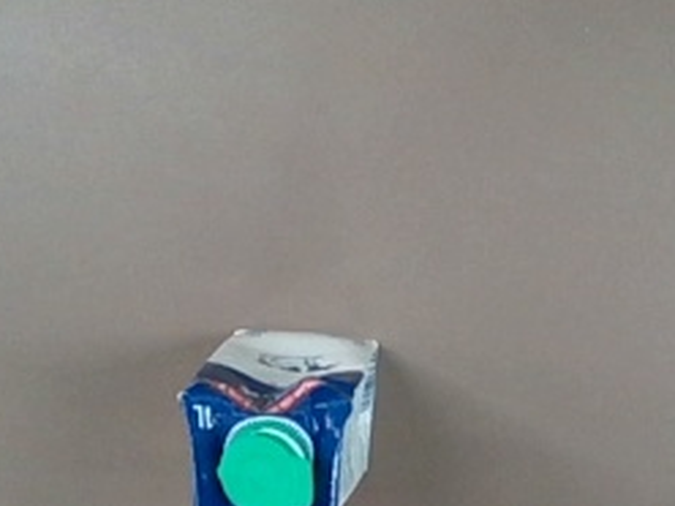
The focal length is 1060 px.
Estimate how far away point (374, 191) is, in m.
0.54
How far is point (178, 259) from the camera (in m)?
0.55
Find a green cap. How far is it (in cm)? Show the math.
Location: (268, 452)
Opposite edges: (219, 469), (311, 469)
Apparent span = 311 - 219 = 92 px
Actual span ≈ 3.0 cm
Depth = focal length * actual span / apparent span = 1060 * 3.0 / 92 = 34.6 cm
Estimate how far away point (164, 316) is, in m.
0.55
